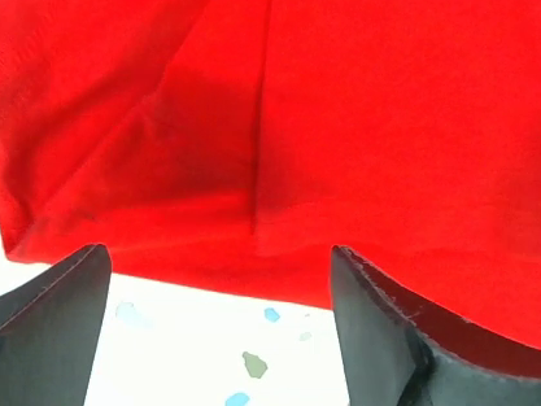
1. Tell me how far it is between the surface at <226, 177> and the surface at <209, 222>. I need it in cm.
About 2.1cm
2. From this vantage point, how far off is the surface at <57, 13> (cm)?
About 15.7cm
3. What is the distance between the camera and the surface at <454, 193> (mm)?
About 200mm
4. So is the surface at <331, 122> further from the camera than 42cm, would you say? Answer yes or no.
No
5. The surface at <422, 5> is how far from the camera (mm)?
About 168mm
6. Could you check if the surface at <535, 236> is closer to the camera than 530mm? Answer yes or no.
Yes
